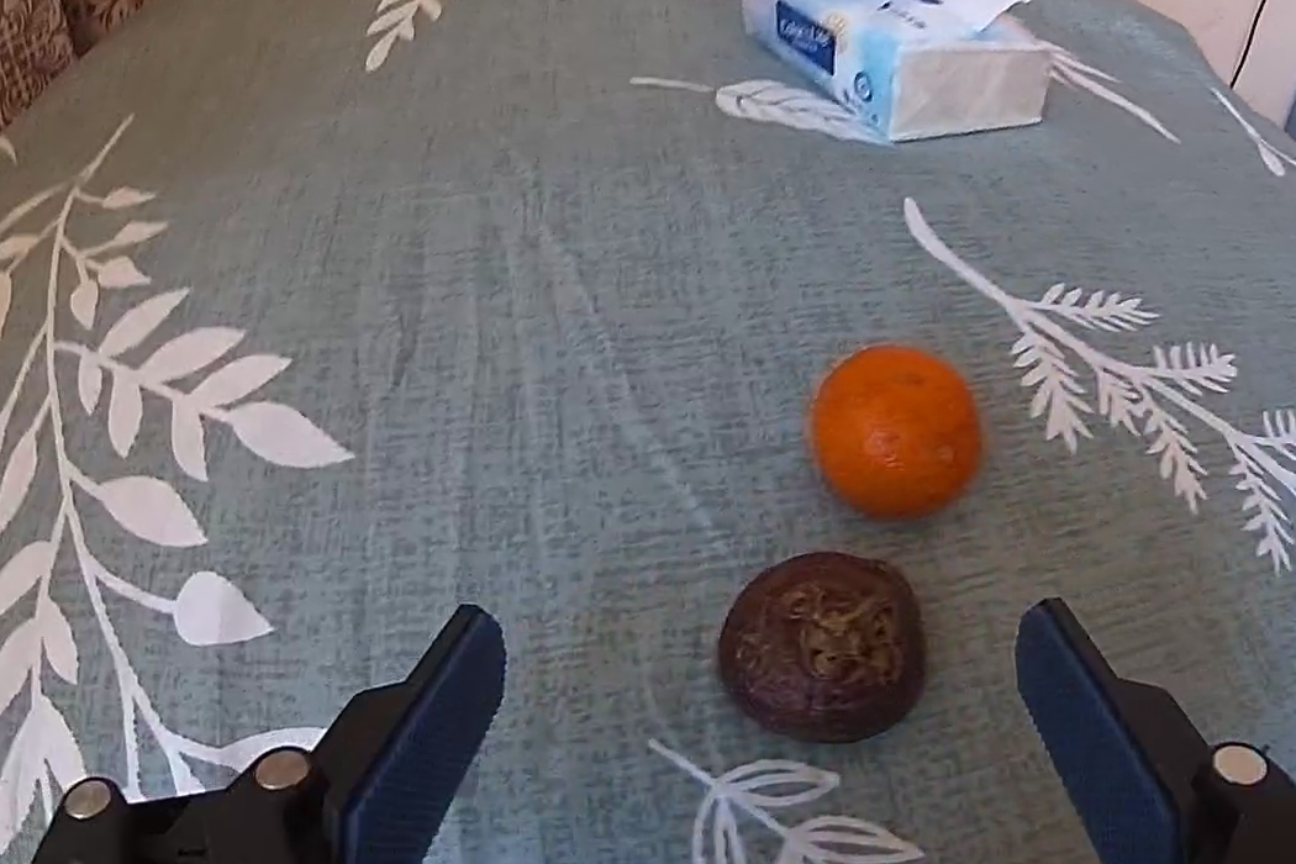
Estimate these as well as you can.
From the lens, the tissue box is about 10 in away.
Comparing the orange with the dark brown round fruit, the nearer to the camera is the dark brown round fruit.
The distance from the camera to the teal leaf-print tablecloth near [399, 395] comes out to 7 in.
